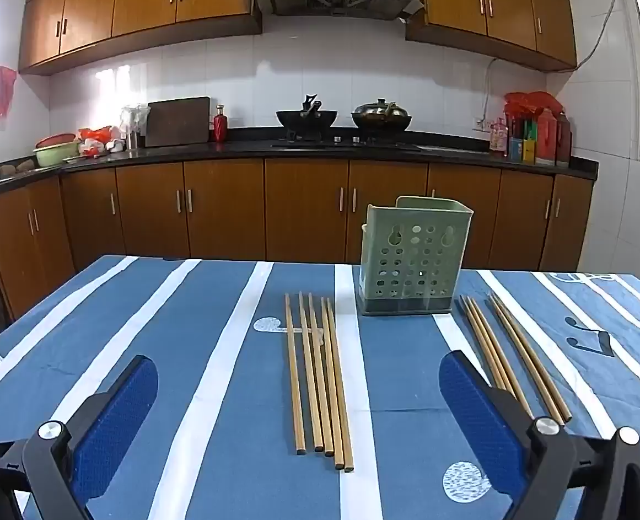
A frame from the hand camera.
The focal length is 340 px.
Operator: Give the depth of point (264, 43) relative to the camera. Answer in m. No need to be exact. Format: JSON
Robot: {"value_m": 1.7}
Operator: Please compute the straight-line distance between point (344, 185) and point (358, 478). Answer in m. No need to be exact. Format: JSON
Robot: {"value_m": 1.4}
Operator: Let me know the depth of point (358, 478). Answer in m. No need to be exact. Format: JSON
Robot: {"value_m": 0.2}
